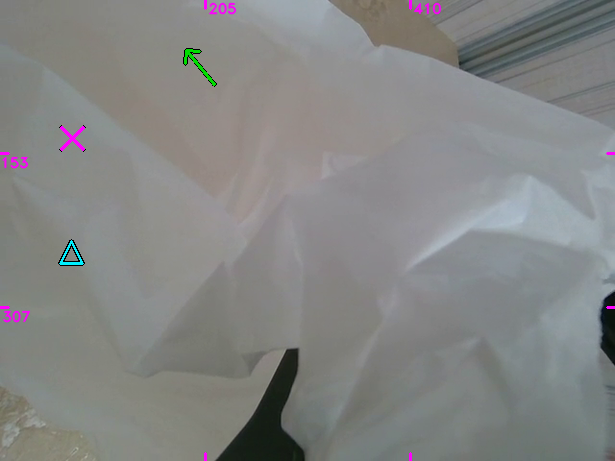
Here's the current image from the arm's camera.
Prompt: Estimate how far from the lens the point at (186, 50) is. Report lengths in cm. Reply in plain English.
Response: That's 26.8cm.

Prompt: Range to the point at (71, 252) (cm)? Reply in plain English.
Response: It's roughly 20.3cm from the lens.

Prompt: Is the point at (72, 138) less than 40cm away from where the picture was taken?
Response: Yep.

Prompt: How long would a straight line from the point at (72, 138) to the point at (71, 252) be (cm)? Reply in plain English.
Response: roughly 6.6cm

